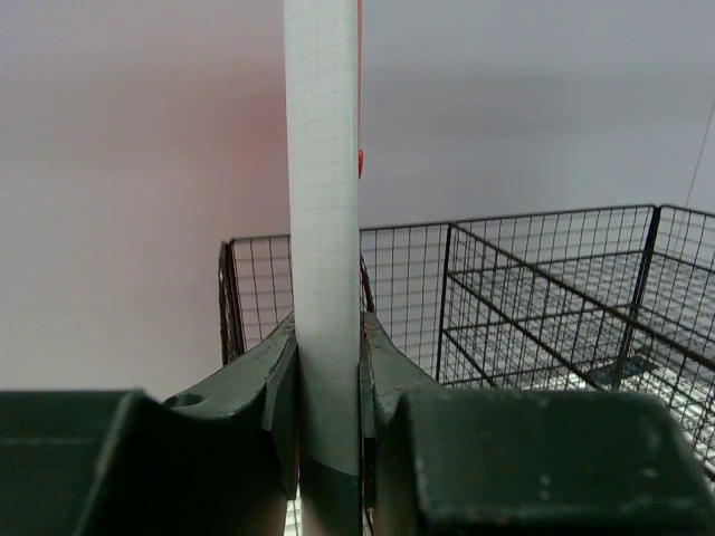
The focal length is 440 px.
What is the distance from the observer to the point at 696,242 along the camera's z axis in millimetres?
589

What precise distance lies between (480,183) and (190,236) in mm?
291

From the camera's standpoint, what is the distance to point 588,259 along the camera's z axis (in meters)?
0.54

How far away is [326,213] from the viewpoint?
97 mm

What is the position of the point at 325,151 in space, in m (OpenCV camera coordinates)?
(-0.005, -0.026, 0.096)

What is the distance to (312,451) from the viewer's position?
10.7 centimetres

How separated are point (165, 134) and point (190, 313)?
14.9 centimetres

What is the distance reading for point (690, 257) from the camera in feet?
1.95

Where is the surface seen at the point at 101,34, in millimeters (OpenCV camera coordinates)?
(-169, -163, 296)

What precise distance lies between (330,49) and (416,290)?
0.38m

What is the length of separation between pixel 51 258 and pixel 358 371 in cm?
32.3

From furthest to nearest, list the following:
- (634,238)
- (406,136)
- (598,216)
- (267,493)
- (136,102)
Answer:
(634,238) → (598,216) → (406,136) → (136,102) → (267,493)

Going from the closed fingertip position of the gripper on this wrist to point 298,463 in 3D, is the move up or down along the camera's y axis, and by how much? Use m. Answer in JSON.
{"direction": "down", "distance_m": 0.031}

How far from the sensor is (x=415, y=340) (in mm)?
477

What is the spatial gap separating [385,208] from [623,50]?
12.63 inches

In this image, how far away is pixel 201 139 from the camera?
13.43 inches

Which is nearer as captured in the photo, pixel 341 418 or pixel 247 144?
pixel 341 418

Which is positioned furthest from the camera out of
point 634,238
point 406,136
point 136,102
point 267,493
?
point 634,238

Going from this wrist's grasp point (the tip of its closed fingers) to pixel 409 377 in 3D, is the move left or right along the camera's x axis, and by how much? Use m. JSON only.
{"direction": "right", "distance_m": 0.017}

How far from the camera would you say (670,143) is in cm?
54.2

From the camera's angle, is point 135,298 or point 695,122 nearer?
point 135,298

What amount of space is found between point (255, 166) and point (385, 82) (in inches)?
5.41

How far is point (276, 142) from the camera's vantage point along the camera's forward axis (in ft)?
1.19

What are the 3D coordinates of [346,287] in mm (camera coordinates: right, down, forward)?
(-1, 3, 99)

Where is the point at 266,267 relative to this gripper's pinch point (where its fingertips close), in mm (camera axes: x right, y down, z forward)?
(-67, -21, 235)

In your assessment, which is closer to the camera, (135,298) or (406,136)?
(135,298)

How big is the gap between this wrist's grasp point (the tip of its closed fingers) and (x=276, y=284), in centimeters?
24.9
